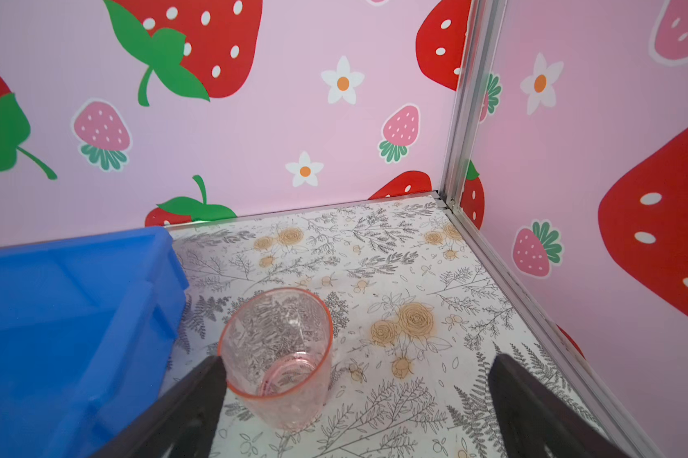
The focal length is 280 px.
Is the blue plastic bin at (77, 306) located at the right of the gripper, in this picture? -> no
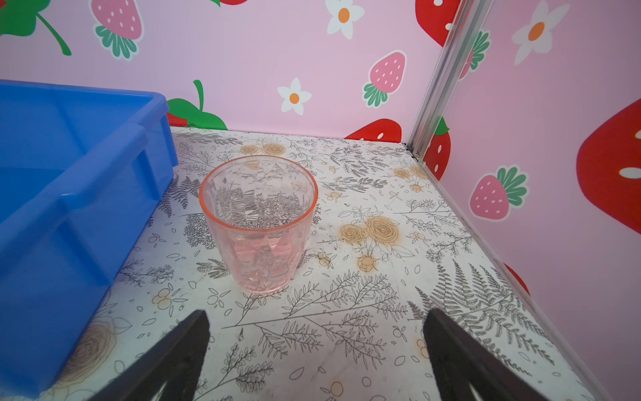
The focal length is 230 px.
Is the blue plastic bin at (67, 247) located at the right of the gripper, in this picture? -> no
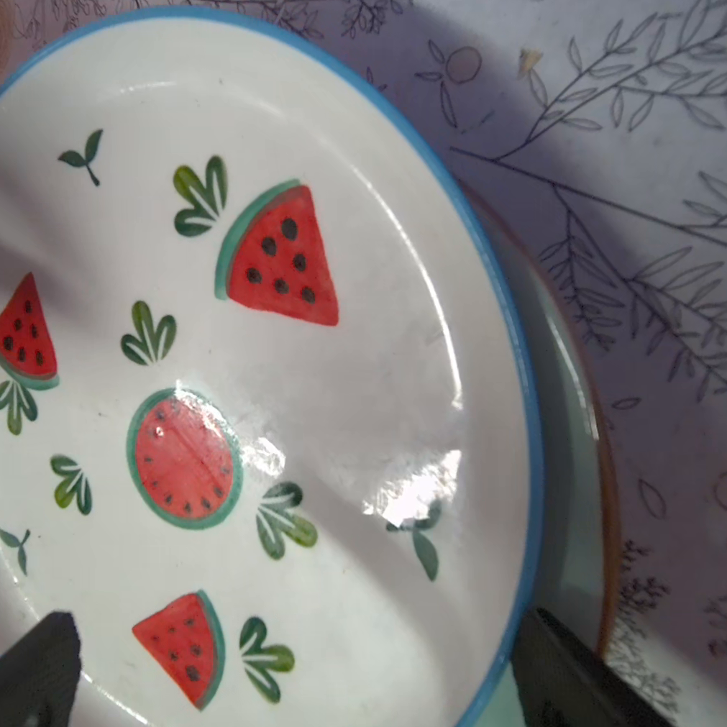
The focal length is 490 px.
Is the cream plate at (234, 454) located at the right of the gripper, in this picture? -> no
